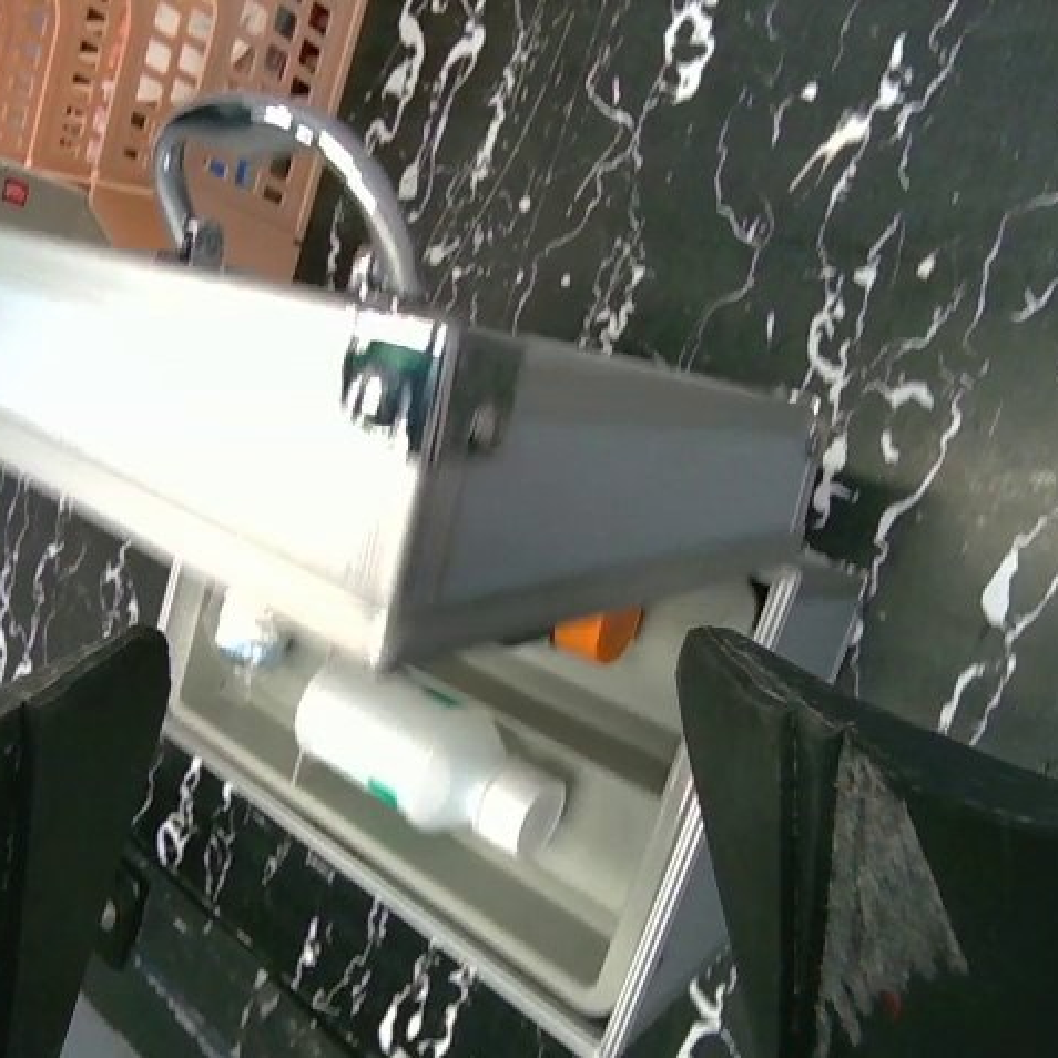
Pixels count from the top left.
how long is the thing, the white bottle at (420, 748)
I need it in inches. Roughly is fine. 4
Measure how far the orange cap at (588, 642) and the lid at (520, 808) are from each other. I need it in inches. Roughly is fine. 2
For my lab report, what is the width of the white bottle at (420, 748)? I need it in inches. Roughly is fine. 2
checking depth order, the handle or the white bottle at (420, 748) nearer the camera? handle
